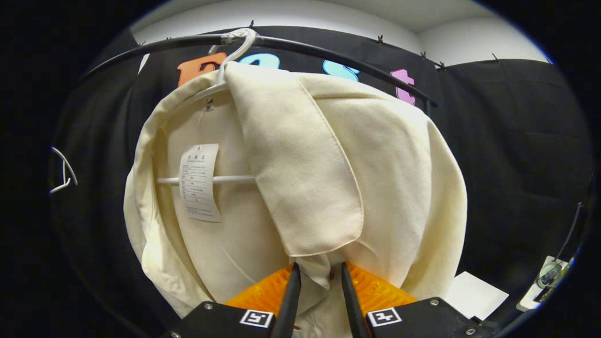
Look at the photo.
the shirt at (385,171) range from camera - 9.7 cm
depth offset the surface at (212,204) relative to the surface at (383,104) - 5.6 cm
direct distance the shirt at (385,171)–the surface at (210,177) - 13.8 cm
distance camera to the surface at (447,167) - 9.4 cm
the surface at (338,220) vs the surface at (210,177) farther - The surface at (210,177)
